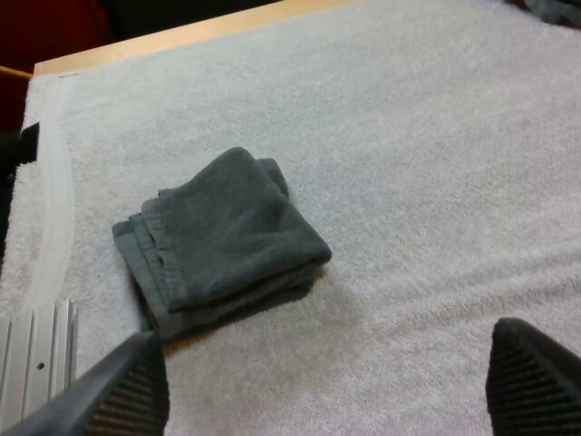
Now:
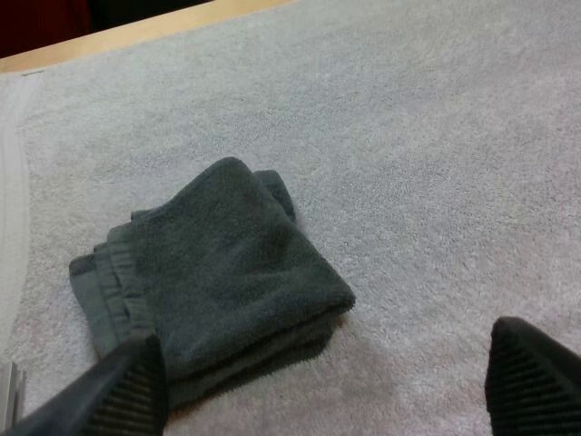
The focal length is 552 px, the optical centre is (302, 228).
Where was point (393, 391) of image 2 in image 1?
[358, 322]
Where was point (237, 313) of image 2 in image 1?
[243, 262]
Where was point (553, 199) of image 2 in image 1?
[490, 184]
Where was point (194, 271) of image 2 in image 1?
[210, 233]
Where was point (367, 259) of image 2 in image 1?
[343, 228]
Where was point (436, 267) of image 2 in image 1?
[396, 234]
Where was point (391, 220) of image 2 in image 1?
[364, 199]
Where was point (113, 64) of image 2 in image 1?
[137, 70]
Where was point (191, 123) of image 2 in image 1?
[204, 121]
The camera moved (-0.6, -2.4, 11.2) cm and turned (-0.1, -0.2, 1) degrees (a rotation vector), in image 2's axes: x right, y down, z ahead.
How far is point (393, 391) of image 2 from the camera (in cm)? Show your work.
In image 1: (358, 322)
Lens distortion: small
Without the rotation = (358, 322) rotated by (0.1, 0.2, -1) degrees = (362, 320)
Shift in y = 320 - 391 = -71 px
Pixels from centre = 320 - 228 = 92 px
Depth = (focal length * move down - pixels from centre * move ahead) / shift = (552 * (-2.4) - 92 * 11.2) / (-71) = (-1324.8 - 1030.4) / (-71) = -2355.2 / (-71) = 33.2 cm
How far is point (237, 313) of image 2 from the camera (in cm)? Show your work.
In image 1: (243, 262)
Lens distortion: small
Without the rotation = (243, 262) rotated by (0.1, 0.2, -1) degrees = (246, 262)
Shift in y = 262 - 313 = -51 px
Pixels from centre = 262 - 228 = 34 px
Depth = (focal length * move down - pixels from centre * move ahead) / shift = (552 * (-2.4) - 34 * 11.2) / (-51) = (-1324.8 - 380.8) / (-51) = -1705.6 / (-51) = 33.4 cm
